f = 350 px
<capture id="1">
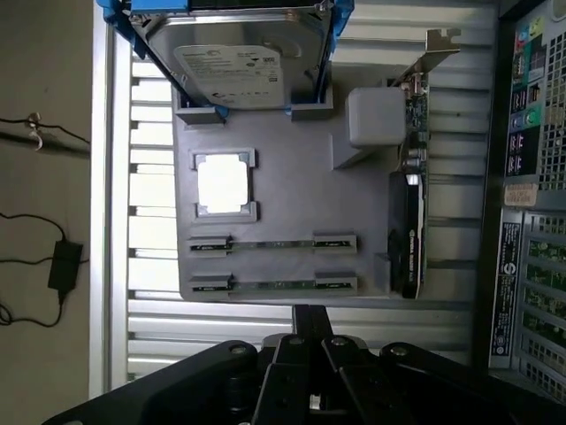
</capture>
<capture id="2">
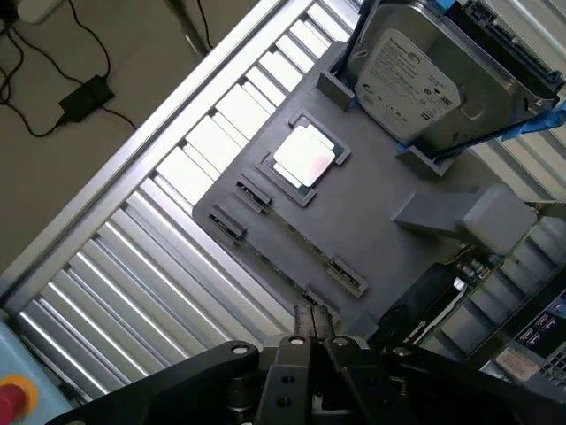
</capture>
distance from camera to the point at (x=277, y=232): 0.313m.
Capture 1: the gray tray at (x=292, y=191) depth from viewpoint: 0.312m.
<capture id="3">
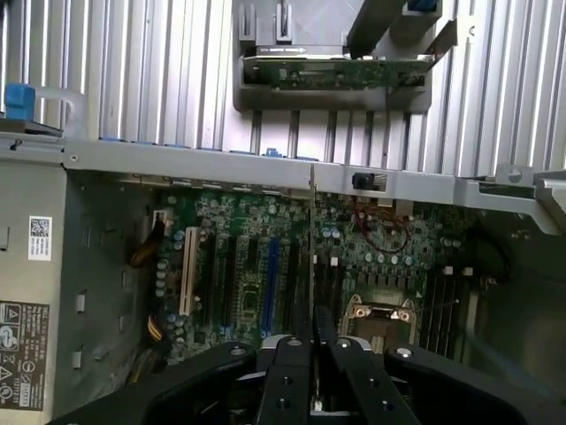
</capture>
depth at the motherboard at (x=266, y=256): 0.355m.
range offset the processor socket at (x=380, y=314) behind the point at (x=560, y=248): 0.108m.
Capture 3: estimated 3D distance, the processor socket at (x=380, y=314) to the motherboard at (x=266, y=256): 0.134m.
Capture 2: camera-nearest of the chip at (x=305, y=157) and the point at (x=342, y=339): The point at (x=342, y=339).
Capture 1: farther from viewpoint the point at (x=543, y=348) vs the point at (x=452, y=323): The point at (x=452, y=323).
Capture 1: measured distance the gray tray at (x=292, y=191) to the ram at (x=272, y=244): 0.051m.
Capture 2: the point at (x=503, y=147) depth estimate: 0.316m.
